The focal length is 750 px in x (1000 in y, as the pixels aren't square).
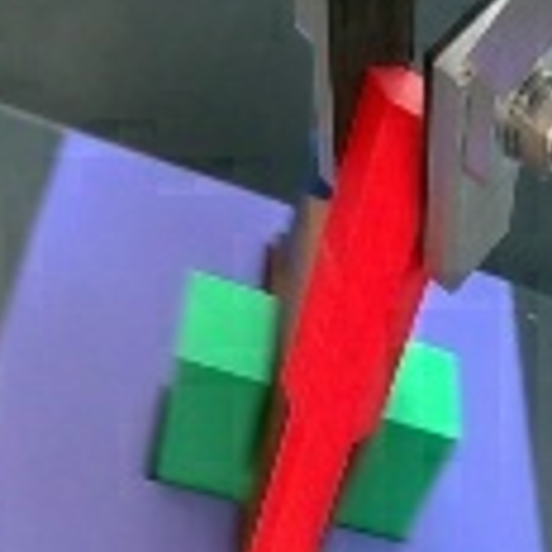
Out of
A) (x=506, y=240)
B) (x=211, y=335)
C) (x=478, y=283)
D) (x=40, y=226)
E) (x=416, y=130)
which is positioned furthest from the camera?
(x=506, y=240)

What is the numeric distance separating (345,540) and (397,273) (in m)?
0.16

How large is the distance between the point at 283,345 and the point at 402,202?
4.55 inches

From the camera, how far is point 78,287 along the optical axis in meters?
0.32

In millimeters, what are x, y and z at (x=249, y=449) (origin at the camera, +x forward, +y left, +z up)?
(267, 9, -47)

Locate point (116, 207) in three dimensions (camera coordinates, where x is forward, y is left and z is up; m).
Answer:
(0.349, 0.071, 0.023)

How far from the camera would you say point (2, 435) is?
0.911 ft

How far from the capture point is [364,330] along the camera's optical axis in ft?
0.51

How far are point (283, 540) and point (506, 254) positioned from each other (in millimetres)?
328

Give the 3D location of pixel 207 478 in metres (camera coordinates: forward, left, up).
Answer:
(0.279, 0.025, -0.057)

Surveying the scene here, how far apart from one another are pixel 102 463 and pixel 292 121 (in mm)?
214

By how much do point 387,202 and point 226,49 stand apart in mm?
298

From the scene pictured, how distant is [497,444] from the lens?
1.081ft

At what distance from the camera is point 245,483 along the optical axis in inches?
10.94

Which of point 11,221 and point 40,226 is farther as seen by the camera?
point 11,221

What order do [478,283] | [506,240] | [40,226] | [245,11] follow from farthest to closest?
[506,240], [245,11], [478,283], [40,226]

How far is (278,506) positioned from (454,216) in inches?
3.01

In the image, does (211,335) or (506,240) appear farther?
(506,240)

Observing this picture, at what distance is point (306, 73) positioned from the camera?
16.92 inches

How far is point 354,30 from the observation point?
14.2 centimetres

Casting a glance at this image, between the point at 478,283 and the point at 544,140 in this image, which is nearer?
the point at 544,140

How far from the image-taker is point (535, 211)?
45.5cm

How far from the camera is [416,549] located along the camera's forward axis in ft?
0.95
